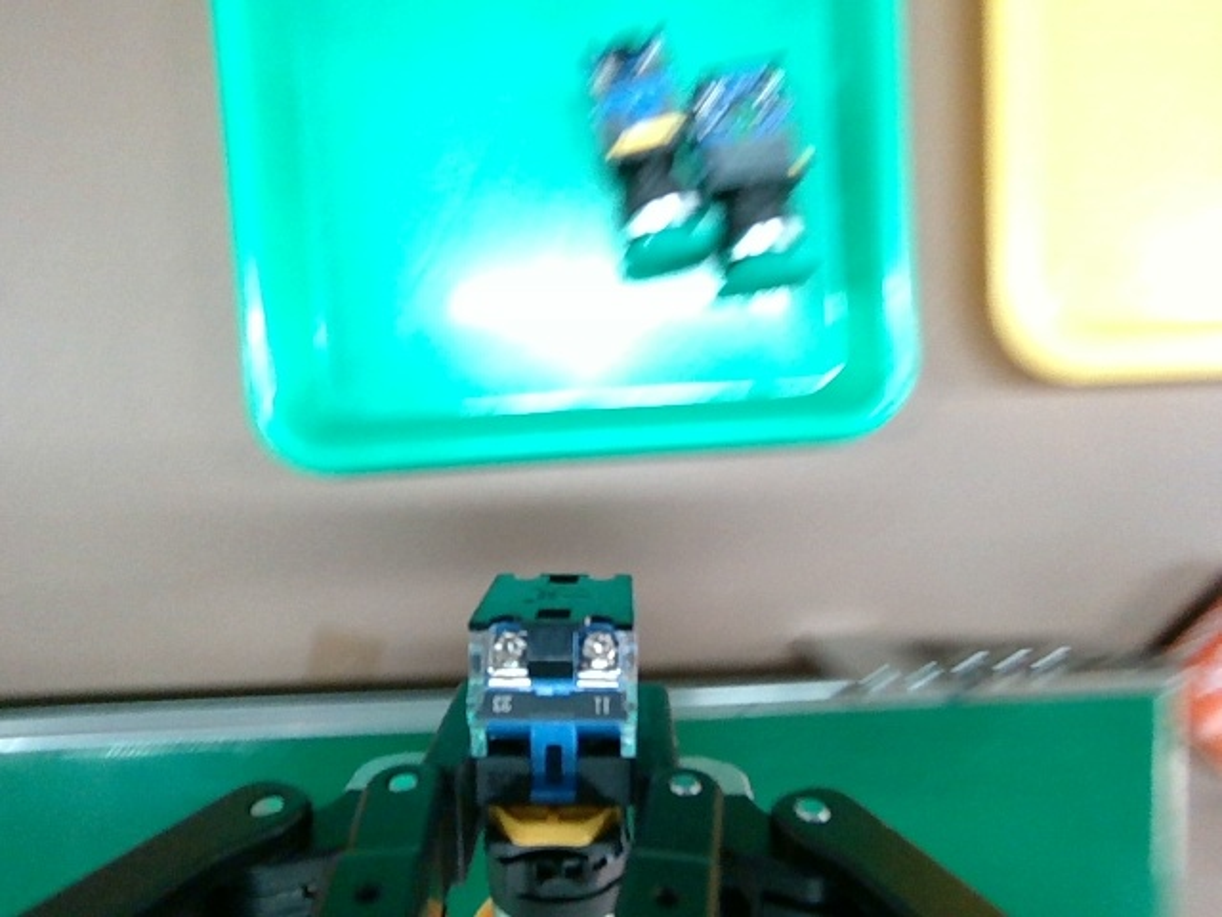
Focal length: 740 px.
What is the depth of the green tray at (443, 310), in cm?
27.9
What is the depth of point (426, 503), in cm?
30.6
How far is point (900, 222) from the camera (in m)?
0.28
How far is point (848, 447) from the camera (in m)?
0.31
